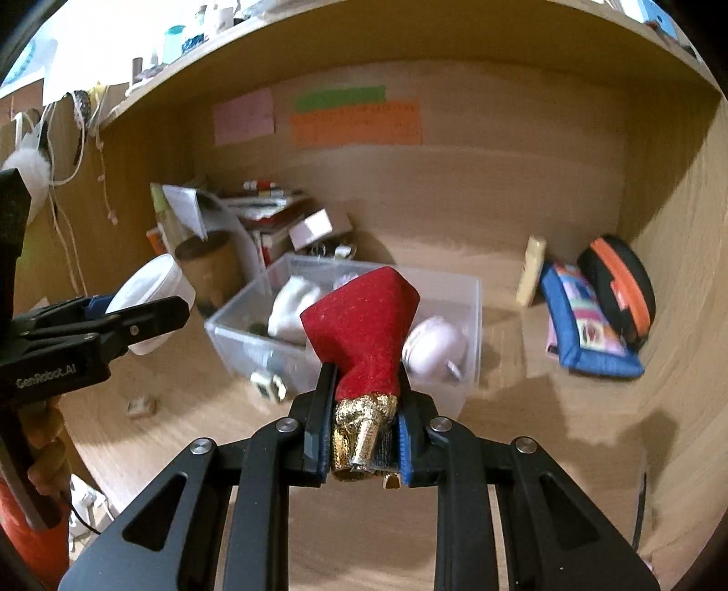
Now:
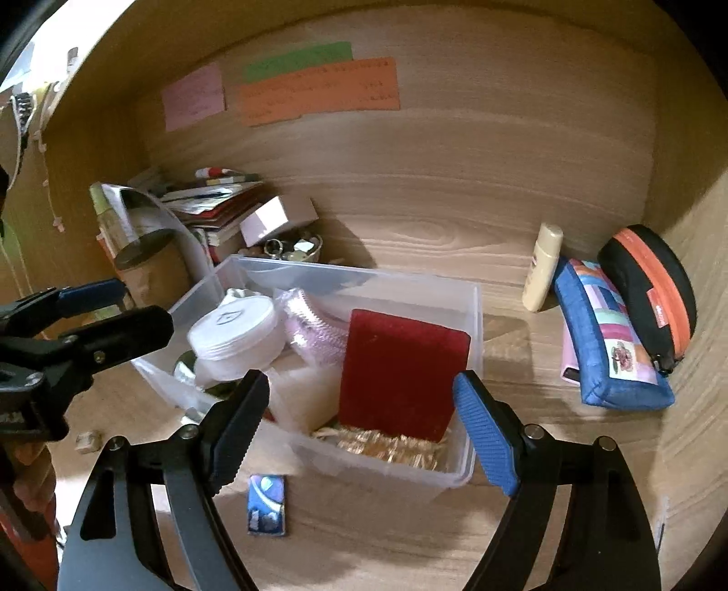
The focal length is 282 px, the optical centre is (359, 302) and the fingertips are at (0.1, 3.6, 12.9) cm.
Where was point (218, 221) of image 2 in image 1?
[272, 227]
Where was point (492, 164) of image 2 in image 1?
[492, 189]
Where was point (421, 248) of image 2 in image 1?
[435, 256]
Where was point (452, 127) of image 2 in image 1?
[462, 159]
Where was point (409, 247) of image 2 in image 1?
[426, 255]
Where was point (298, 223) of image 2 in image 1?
[337, 232]
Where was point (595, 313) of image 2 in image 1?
[570, 301]
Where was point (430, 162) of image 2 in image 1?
[444, 187]
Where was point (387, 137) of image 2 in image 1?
[411, 167]
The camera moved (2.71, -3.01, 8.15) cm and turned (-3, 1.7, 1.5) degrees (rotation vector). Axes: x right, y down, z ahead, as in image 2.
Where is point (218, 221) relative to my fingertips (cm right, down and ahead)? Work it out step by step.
Same point in image 1: (272, 227)
Lens distortion: too large to triangulate
Estimated depth ≈ 28.7 cm
Right of the camera ≈ -16.4 cm
Down from the camera ≈ -9.4 cm
From the fingertips = (right, down, depth) - fingertips = (-16.4, -9.4, 28.7) - (0.1, 3.6, 12.9) = (-16.5, -13.0, 15.8) cm
Is that point where the fingertips would close? no
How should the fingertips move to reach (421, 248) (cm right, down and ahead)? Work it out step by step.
Same point in image 1: (435, 256)
Lens distortion: small
Without the rotation = (435, 256) rotated by (3, -1.7, -1.5) degrees = (425, 239)
Parallax in y = 239 - 248 = -9 px, too small to triangulate
Estimated depth ≈ 34.4 cm
Right of the camera ≈ 7.8 cm
Down from the camera ≈ -6.7 cm
From the fingertips = (right, down, depth) - fingertips = (7.8, -6.7, 34.4) - (0.1, 3.6, 12.9) = (7.7, -10.3, 21.5) cm
Is that point where the fingertips would close? no
